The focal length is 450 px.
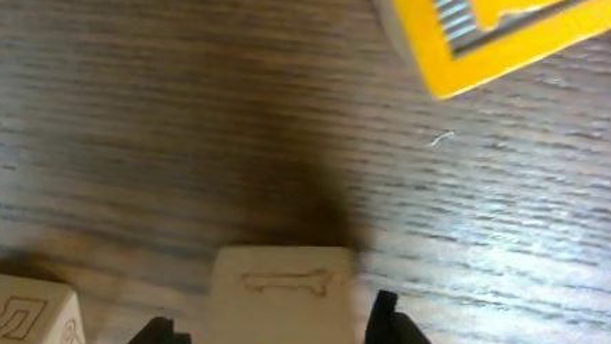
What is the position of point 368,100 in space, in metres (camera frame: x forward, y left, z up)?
(0.088, -0.012, 0.014)

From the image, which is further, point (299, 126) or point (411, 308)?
point (411, 308)

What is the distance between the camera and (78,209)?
100mm

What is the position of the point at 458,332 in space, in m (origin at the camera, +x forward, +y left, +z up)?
(0.118, -0.038, -0.040)

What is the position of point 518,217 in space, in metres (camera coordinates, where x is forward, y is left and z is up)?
(0.101, -0.044, -0.010)

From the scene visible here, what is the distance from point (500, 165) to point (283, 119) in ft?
0.145

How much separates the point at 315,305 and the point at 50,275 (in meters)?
0.072

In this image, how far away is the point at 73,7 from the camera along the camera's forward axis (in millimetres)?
79

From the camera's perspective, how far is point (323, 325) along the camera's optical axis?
82 mm

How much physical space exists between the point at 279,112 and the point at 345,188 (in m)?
0.022

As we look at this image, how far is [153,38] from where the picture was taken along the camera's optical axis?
0.082 m

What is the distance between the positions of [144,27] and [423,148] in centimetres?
5.9

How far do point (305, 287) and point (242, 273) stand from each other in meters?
0.013

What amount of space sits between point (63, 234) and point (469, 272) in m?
0.097

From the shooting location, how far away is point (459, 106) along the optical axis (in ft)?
0.292

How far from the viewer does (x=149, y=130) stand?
0.297 ft

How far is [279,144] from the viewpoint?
9.2 centimetres

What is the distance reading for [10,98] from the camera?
87 mm

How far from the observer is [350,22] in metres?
0.082

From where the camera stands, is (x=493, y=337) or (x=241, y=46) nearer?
(x=241, y=46)

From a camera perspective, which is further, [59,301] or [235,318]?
[59,301]
